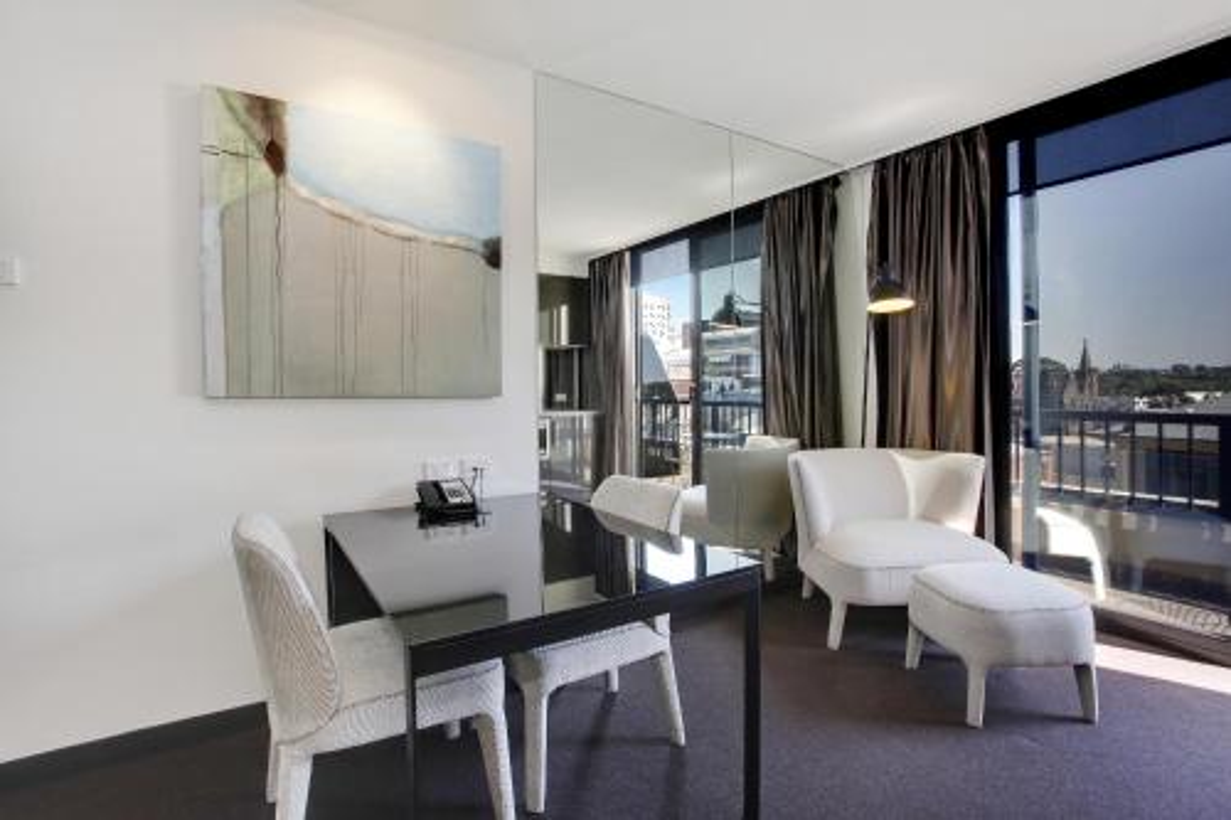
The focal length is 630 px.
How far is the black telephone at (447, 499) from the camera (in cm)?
228.5
